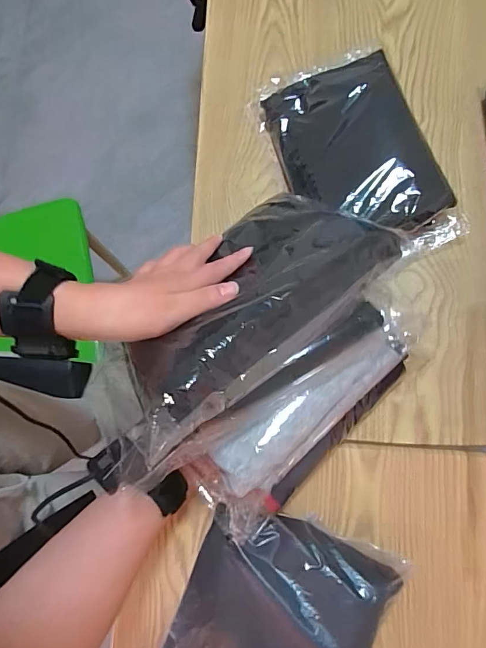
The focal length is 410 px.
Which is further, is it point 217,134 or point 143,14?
point 143,14

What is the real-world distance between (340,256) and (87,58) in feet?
5.603

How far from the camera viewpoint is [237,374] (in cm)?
30.3

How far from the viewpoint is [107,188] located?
150.2 centimetres

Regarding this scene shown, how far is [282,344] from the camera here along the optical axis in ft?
1.051

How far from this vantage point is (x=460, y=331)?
473mm

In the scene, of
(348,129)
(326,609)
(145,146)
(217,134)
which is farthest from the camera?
(145,146)

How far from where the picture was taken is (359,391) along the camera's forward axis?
1.292 ft

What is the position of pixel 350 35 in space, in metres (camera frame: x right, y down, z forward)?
(0.157, -0.407, 0.581)

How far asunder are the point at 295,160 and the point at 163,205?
37.17 inches

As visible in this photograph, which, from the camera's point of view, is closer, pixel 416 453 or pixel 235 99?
pixel 416 453

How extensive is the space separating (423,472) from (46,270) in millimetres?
428

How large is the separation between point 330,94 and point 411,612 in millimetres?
609

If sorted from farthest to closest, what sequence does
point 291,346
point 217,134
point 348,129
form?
point 217,134 → point 348,129 → point 291,346

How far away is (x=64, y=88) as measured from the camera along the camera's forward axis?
1.615 metres

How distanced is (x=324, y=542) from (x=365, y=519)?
0.209 feet

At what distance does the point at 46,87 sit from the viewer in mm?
1615

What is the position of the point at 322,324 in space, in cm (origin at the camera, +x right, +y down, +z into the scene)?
(6.9, 0.1, 33.9)

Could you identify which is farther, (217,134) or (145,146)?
(145,146)

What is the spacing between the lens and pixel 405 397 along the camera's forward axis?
47.5 cm

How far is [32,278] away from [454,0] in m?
0.689

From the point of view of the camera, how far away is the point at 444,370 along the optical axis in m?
0.472

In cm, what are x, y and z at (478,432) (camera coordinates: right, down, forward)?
(27.9, 12.8, 45.5)
